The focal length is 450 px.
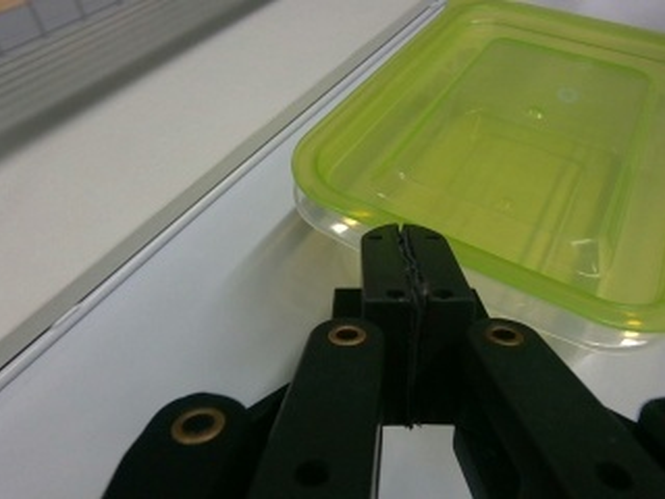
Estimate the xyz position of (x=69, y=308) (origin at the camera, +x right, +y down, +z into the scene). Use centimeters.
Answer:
(-8.5, 1.9, 14.9)

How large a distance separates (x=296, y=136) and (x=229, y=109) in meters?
0.032

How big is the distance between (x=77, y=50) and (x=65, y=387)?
7.44 inches

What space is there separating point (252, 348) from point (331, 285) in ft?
0.113

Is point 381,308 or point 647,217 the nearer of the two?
point 381,308

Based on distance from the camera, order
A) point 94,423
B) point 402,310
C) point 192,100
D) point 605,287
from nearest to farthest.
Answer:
point 402,310
point 94,423
point 605,287
point 192,100

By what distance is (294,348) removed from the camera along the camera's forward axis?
0.473 ft

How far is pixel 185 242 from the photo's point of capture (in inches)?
6.88

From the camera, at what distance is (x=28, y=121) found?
203mm

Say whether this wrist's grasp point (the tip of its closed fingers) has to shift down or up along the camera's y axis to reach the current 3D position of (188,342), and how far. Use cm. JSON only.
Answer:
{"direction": "down", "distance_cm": 2.3}

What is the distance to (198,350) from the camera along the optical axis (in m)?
0.145

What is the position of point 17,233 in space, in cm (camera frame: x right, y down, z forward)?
(-10.9, -0.5, 16.0)

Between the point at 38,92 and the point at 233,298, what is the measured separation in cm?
15.2

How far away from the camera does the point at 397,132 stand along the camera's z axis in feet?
0.624

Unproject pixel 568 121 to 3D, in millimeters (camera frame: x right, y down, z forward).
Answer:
(112, -61, 207)

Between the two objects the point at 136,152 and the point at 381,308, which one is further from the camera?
the point at 136,152

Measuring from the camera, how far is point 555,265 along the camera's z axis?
0.531 feet

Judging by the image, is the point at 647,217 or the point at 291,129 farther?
the point at 291,129

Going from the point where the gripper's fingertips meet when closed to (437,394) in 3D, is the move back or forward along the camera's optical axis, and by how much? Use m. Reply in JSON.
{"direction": "back", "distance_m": 0.031}

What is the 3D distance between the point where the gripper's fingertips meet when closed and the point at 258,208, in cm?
8.9

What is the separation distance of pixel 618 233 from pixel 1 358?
8.47 inches

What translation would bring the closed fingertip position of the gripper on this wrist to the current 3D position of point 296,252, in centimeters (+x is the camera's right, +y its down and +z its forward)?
(-3.0, -0.5, 5.8)

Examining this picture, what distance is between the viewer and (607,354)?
0.137m

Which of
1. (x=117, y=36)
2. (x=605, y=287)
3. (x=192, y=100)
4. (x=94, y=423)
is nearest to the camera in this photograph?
(x=94, y=423)

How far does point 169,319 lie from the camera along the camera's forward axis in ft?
0.501

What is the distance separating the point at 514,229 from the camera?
0.173 m

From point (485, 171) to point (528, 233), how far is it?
35 millimetres
